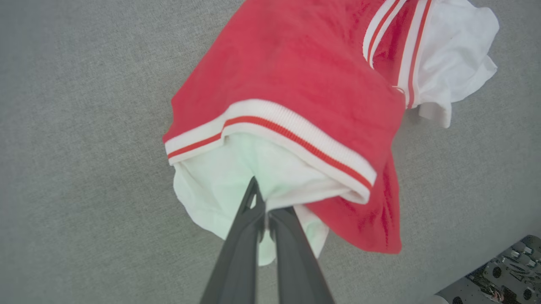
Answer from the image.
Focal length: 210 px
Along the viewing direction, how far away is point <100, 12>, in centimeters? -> 19.9 cm.
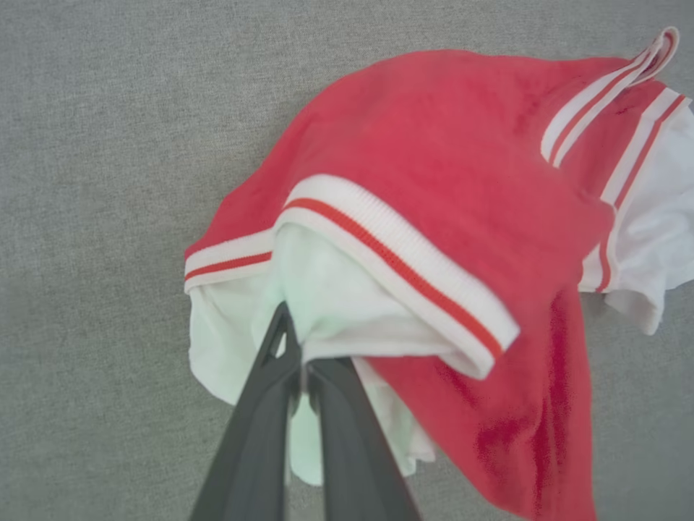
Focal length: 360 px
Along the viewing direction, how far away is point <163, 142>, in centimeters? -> 17.6 cm.
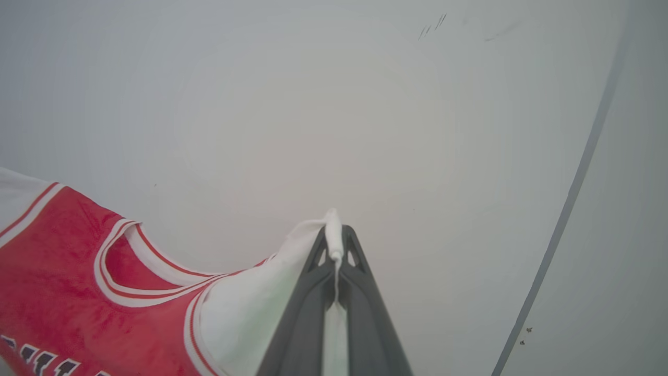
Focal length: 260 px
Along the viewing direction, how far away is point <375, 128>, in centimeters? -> 42.8 cm.
